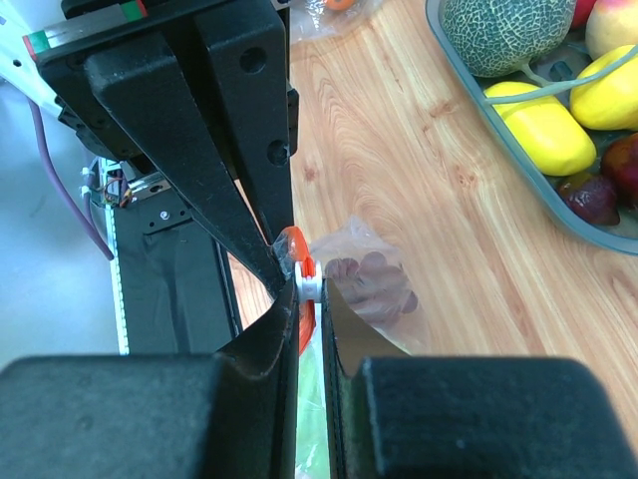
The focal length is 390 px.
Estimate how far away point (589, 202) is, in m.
0.331
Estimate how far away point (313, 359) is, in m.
0.376
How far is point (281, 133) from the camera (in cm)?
12.5
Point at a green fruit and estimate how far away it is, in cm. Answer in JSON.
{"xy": [496, 35], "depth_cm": 35.4}
